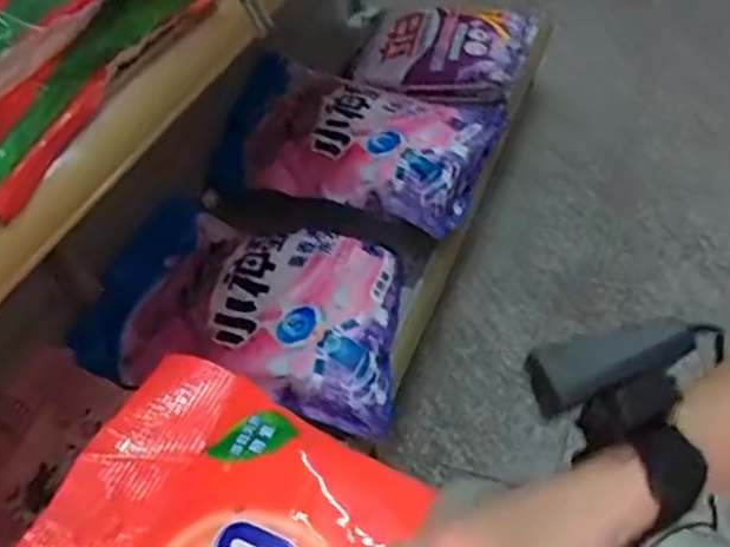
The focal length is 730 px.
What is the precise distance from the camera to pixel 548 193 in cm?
133.5

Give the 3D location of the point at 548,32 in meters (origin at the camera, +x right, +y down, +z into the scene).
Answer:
(0.350, -0.459, 1.379)

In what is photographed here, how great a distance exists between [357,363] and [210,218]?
374 mm

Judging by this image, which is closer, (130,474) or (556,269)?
(130,474)

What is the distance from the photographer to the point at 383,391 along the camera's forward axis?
81.1 cm

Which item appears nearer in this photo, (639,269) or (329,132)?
(329,132)

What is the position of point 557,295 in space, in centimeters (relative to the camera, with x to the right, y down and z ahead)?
(30.1, 3.4, 113.4)

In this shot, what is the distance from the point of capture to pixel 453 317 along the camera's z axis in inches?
42.65

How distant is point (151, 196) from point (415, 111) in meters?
0.408

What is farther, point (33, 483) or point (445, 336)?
point (445, 336)

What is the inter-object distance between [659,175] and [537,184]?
241 millimetres

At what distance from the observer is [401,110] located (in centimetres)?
109.9

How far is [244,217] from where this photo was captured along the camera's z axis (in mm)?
1081

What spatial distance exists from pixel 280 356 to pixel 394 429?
9.35 inches

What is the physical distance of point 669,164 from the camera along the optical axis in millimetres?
1363

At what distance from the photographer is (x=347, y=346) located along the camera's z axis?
2.707 feet

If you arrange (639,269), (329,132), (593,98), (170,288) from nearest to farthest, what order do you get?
(170,288), (329,132), (639,269), (593,98)

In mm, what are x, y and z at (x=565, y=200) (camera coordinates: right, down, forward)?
(372, -135, 1343)

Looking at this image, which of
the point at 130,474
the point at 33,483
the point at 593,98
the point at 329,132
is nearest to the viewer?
the point at 130,474

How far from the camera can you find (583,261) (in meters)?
1.169

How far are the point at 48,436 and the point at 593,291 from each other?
2.588ft

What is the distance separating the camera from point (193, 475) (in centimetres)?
39.4

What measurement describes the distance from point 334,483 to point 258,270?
53.1 centimetres
